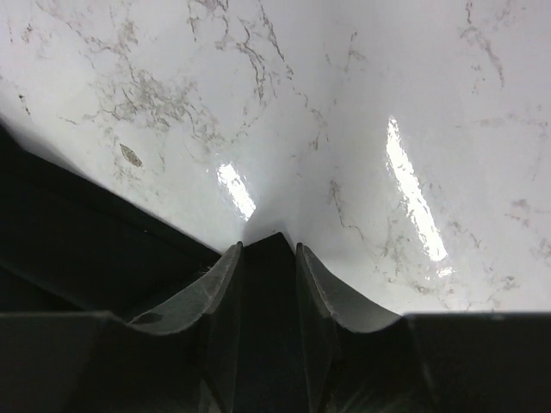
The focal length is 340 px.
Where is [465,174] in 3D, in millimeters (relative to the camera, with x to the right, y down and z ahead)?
(72, -12, 126)

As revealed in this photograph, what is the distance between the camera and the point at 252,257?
0.155m

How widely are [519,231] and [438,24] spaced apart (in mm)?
83

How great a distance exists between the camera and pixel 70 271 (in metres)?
0.159

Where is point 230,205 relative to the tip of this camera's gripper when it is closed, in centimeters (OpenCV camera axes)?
(-1.7, -2.2, 0.1)

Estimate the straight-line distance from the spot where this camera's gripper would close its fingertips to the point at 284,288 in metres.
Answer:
0.022

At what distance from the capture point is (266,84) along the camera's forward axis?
0.129m

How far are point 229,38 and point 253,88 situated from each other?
0.020 metres

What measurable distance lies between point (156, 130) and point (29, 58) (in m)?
0.063

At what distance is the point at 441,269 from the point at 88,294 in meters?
0.161

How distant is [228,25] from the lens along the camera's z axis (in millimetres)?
124

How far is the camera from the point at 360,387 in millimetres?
53

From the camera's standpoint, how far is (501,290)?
0.140 m

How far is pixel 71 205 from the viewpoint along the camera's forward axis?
159 millimetres

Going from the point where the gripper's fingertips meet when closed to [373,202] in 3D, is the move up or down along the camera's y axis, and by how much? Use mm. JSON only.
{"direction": "up", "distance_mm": 23}

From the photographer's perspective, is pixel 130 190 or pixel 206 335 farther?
pixel 130 190

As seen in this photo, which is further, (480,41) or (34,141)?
(34,141)

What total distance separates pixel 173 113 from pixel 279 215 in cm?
6.2

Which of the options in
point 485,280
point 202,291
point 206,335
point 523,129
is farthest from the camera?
point 485,280

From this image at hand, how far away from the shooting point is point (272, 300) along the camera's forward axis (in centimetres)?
16.2

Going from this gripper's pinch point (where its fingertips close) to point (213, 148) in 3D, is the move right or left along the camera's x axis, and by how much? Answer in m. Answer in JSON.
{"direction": "left", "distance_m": 0.024}

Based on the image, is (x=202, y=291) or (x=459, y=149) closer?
(x=202, y=291)

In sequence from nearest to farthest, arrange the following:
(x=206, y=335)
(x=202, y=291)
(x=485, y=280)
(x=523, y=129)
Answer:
(x=206, y=335)
(x=202, y=291)
(x=523, y=129)
(x=485, y=280)

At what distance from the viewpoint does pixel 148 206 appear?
15.8cm

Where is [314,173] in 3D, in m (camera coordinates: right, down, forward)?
(0.017, -0.014, 0.138)

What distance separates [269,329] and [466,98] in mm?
130

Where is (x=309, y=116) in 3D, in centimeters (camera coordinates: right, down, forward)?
(1.4, -3.5, 13.0)
